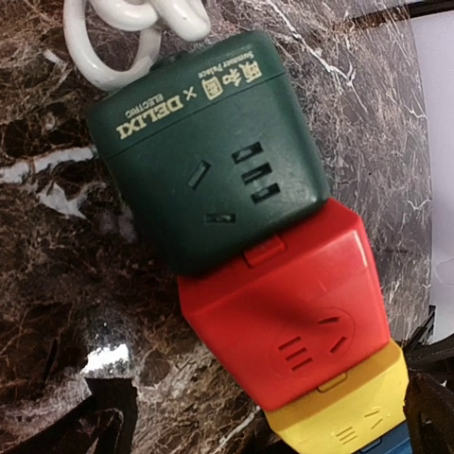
Trimming a strip off just one side edge, which side, right or left, would you crop to cut out the dark green cube seen at 205,146 but keep the red cube seen at 289,316?
=> left
The arm sets a ruler down so it separates the dark green cube seen at 205,146 from the red cube seen at 289,316. Which side of the ruler is the dark green cube seen at 205,146 on in the image, right or left?
=> left
